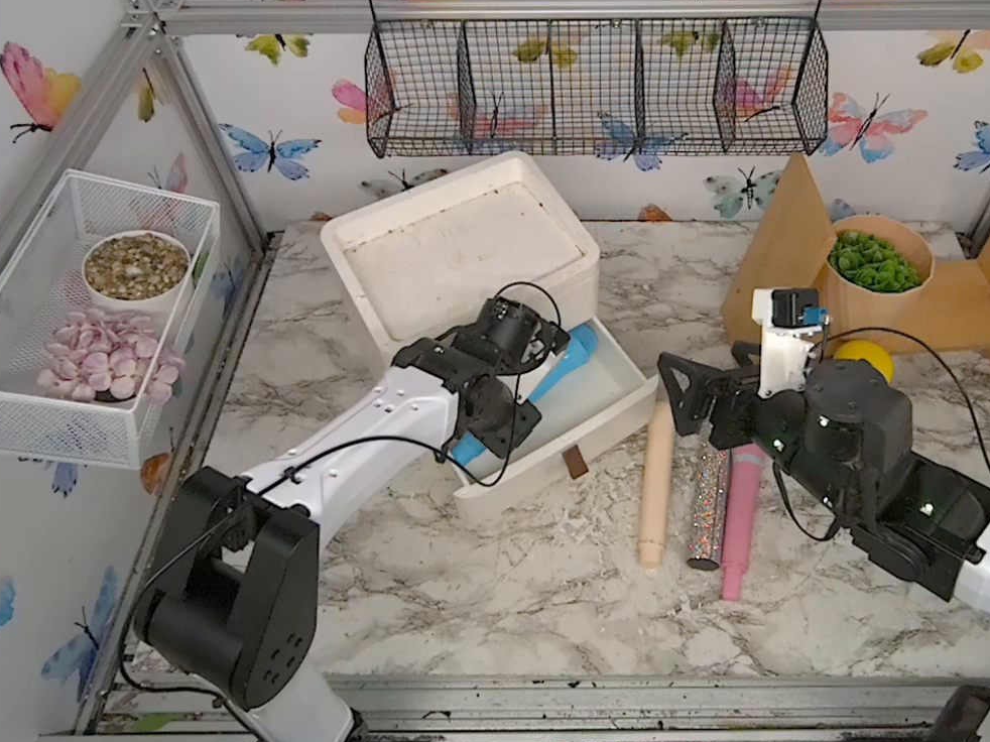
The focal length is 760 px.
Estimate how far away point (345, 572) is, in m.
0.892
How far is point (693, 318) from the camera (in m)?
1.132
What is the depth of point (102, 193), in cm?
76.8
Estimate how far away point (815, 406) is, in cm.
53.4
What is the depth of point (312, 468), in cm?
50.4
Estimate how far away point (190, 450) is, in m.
1.050
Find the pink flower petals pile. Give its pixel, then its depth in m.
(97, 355), 0.637 m
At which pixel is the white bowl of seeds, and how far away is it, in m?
(126, 268), 0.735 m
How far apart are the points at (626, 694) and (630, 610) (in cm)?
8.5
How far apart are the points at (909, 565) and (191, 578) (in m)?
0.467
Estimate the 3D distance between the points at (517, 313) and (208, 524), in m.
0.333
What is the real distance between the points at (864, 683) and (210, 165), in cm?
108.4
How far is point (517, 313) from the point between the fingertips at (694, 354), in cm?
17.3
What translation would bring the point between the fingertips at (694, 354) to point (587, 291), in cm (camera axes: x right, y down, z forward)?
-10.1, -6.4, 14.9
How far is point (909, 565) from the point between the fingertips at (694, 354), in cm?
27.2
